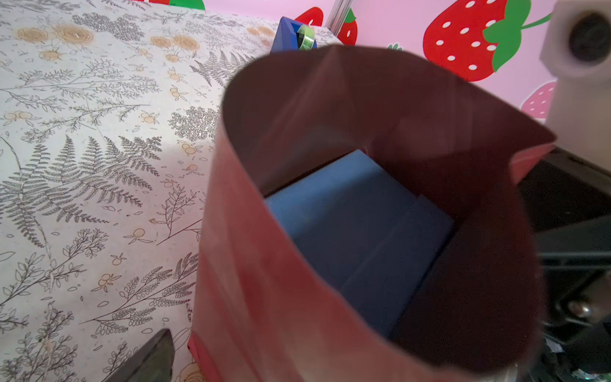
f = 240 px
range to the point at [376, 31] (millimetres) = 722
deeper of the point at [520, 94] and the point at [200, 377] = point at [520, 94]
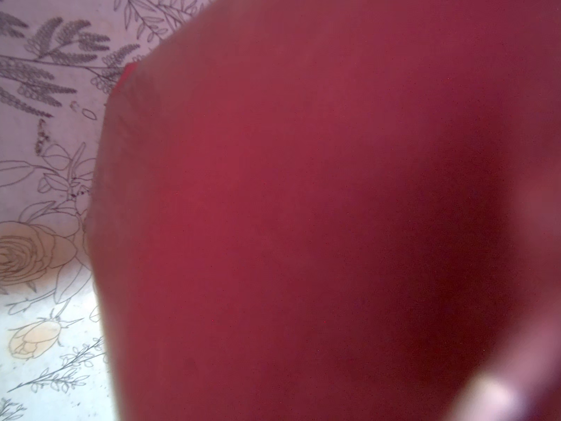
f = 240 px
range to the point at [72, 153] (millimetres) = 93
